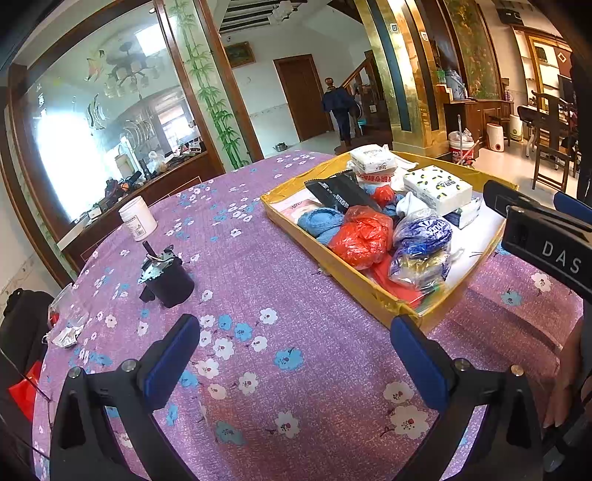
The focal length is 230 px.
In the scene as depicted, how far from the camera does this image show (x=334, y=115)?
282.8 cm

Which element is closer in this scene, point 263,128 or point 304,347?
point 304,347

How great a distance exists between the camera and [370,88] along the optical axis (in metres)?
2.804

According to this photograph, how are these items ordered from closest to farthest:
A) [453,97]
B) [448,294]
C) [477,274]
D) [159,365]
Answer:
[159,365] → [448,294] → [477,274] → [453,97]

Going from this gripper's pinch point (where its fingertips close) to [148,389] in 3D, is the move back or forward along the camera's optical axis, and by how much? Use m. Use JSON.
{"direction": "back", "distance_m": 0.076}

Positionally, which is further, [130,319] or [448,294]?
[130,319]

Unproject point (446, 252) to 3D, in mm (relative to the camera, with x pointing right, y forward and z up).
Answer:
(123, 155, -3)

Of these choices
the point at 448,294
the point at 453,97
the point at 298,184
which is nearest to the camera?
the point at 448,294

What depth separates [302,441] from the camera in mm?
112

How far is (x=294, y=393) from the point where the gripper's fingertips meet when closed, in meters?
0.074

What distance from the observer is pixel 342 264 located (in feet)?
0.611

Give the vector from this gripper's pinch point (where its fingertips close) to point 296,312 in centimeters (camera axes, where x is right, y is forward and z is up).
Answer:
(0.2, 8.1, -2.6)

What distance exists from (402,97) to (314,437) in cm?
232.9

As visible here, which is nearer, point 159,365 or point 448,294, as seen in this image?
point 159,365

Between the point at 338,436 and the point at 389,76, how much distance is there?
2405 millimetres

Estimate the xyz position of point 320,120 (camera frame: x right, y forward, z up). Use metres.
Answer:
(0.596, 4.688, 2.996)

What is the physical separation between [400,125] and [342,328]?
2.302 meters

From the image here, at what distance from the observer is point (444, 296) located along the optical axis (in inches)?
4.89

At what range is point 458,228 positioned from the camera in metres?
0.209

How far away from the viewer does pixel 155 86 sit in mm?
957

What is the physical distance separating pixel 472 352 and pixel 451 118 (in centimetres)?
258.1

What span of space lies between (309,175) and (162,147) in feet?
4.044

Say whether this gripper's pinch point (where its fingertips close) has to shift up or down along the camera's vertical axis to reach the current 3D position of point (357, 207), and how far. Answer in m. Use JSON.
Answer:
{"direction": "up", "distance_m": 0.077}

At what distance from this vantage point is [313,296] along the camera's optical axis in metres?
0.220

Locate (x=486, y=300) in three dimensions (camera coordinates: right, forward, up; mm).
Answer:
(166, 142, -44)

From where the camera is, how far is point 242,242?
13.50 inches

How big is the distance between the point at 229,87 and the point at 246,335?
144.1cm
